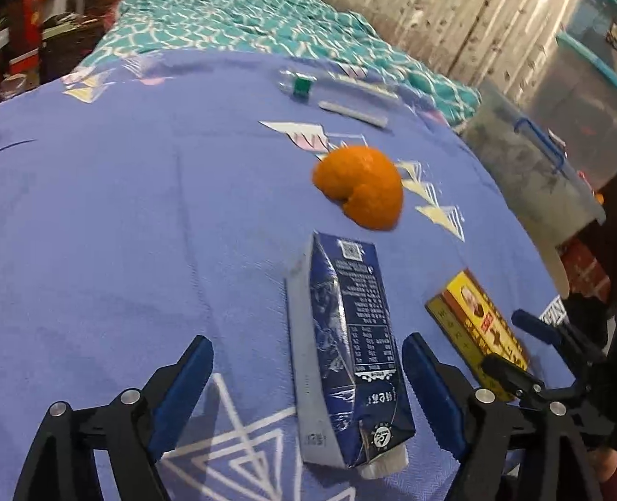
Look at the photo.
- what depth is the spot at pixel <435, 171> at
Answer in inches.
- The spot at pixel <435, 171> sits about 15.8 in away.
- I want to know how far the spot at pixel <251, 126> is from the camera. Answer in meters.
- The camera is 0.306 m from the spot at pixel <251, 126>.
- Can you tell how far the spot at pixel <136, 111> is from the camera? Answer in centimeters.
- It's about 26.7 cm away.
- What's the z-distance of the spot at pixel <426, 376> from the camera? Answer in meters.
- The depth is 0.091 m.
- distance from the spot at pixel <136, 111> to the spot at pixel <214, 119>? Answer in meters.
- roughly 0.103 m
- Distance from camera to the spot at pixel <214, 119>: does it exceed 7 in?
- yes
